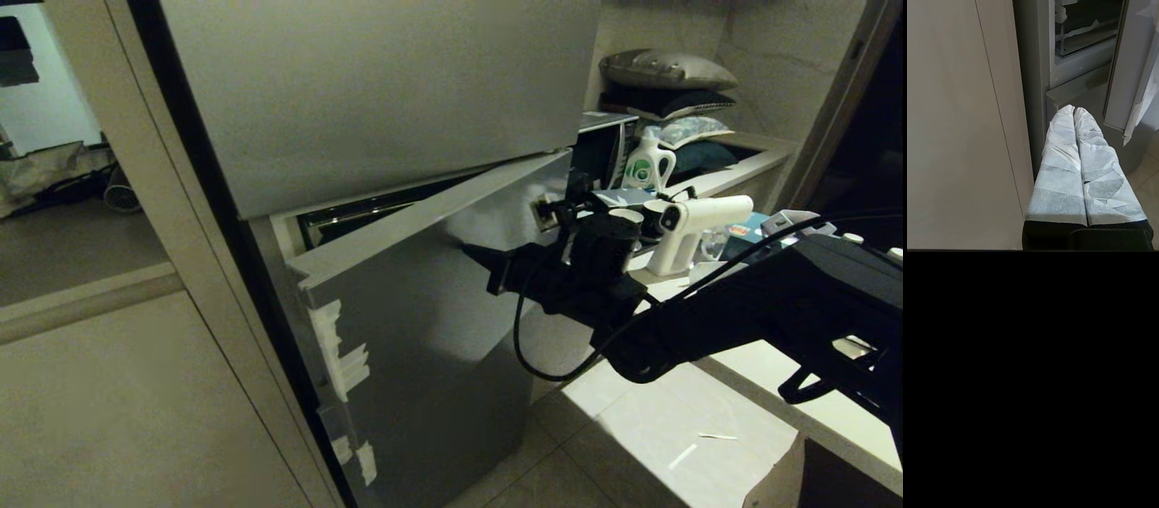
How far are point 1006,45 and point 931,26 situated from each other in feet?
0.449

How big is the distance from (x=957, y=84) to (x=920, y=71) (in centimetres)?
6.8

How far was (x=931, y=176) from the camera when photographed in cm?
54.0

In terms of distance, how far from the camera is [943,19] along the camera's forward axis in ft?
1.207

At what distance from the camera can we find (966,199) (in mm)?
665

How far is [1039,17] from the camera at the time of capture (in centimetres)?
44.4

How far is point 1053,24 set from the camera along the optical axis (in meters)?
0.471

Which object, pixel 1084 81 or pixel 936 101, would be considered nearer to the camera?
pixel 936 101

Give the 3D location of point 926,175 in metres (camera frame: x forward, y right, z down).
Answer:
(0.530, -0.229, 0.106)

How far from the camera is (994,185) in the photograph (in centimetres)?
70.6

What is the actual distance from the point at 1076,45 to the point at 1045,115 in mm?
189

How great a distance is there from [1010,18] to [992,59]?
0.267ft

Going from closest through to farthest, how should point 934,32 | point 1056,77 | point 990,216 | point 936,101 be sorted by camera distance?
1. point 934,32
2. point 936,101
3. point 1056,77
4. point 990,216

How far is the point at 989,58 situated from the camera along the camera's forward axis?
455mm

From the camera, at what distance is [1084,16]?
1.790 feet

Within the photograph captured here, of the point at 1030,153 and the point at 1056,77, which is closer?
the point at 1056,77

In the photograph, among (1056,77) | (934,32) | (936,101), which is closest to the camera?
(934,32)

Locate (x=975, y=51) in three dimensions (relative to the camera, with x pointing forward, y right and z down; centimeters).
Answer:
(42.8, -10.1, -13.2)

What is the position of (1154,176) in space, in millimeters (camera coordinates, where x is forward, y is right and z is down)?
(1260, 675, 277)

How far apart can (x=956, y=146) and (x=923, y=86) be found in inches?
6.51

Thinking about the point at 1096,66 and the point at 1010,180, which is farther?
the point at 1010,180

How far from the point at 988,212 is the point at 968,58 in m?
0.525

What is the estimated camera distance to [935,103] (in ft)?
1.449
